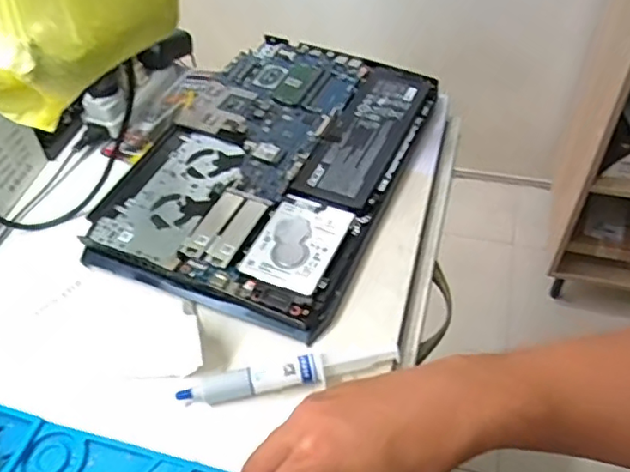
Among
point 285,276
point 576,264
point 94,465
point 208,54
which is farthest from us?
point 208,54

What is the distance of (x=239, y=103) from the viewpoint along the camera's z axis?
657 mm

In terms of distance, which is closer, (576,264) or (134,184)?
(134,184)

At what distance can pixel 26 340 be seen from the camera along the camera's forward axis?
0.518 meters

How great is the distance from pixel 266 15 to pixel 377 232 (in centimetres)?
150.7

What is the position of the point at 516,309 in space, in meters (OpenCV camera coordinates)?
(0.529, 0.193, 1.530)

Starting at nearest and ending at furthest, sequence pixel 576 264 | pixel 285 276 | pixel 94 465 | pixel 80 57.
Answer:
1. pixel 80 57
2. pixel 94 465
3. pixel 285 276
4. pixel 576 264

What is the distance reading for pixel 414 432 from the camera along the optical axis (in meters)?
0.322

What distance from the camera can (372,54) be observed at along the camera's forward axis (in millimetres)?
1846

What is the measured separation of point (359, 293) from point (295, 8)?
1549mm

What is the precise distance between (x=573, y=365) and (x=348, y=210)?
0.249 m

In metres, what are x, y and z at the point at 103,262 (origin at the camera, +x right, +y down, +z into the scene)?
(-0.195, 0.024, 0.537)

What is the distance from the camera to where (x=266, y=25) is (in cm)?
192.8

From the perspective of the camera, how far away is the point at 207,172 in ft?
1.947

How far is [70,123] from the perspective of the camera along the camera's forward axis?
2.281ft

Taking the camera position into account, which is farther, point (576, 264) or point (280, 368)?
point (576, 264)

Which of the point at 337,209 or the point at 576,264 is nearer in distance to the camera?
the point at 337,209

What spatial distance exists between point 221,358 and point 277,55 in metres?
0.413

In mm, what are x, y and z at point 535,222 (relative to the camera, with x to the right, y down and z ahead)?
(589, -36, 1557)

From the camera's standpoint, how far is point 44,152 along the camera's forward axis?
65.1 centimetres

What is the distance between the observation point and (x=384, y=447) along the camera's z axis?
316mm

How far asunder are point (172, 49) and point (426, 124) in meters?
0.343

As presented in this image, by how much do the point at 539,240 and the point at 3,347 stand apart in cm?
134.2
